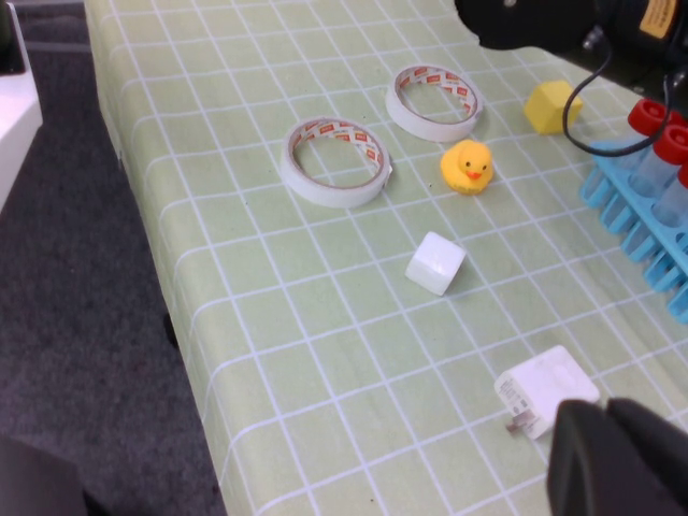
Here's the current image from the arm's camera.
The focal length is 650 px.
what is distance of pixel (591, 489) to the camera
About 3.4 inches

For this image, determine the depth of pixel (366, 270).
About 20.2 inches

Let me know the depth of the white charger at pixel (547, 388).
About 17.8 inches

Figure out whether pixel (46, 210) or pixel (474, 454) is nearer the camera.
Pixel (474, 454)

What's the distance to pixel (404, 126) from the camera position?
About 24.2 inches

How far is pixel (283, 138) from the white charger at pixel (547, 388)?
About 12.2 inches

